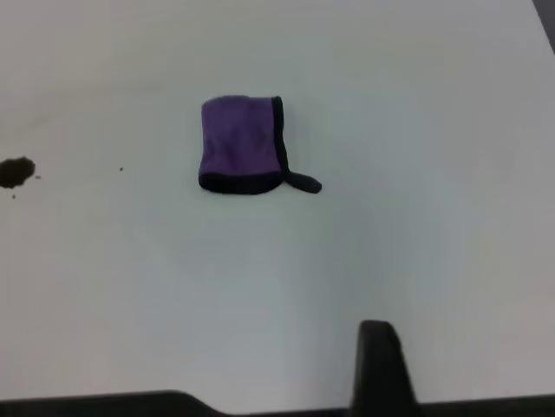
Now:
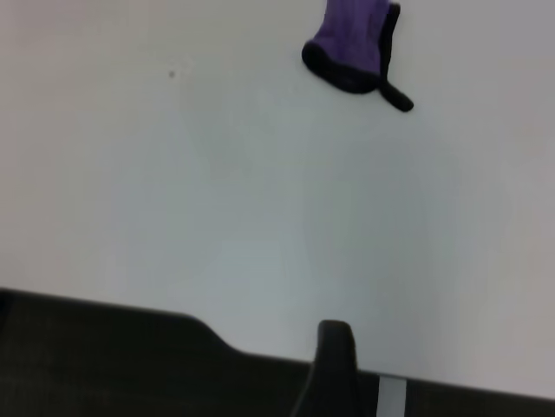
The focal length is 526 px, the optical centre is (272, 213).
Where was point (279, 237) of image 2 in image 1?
[251, 298]
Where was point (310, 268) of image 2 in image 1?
[286, 322]
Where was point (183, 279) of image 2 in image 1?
[166, 358]
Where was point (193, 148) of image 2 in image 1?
[154, 229]
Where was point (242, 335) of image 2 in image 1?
[233, 402]
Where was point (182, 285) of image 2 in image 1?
[166, 364]
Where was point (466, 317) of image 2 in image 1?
[438, 338]
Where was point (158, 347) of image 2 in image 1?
out of view
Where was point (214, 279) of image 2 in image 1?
[196, 352]
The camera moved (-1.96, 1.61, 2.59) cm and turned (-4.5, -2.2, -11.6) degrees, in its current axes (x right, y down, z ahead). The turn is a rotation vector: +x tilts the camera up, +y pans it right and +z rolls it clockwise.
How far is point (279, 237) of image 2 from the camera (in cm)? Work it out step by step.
Match in image 1: (251, 298)
Lens distortion: small
Corrected for the turn = (251, 298) rotated by (4.5, 2.2, 11.6) degrees = (259, 252)
Shift in x = 259 - 279 = -20 px
Pixels from centre = 259 - 272 = -13 px
Depth = (focal length * move right - pixels from centre * move ahead) / shift = (526 * (-1.96) - (-13) * 2.59) / (-20) = (-1030.96 - (-33.67)) / (-20) = -997.29 / (-20) = 49.9 cm
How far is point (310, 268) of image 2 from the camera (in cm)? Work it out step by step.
Match in image 1: (286, 322)
Lens distortion: small
Corrected for the turn = (286, 322) rotated by (4.5, 2.2, 11.6) degrees = (288, 282)
Shift in x = 288 - 310 = -22 px
Pixels from centre = 288 - 272 = 16 px
Depth = (focal length * move right - pixels from centre * move ahead) / shift = (526 * (-1.96) - 16 * 2.59) / (-22) = (-1030.96 - 41.44) / (-22) = -1072.4 / (-22) = 48.7 cm
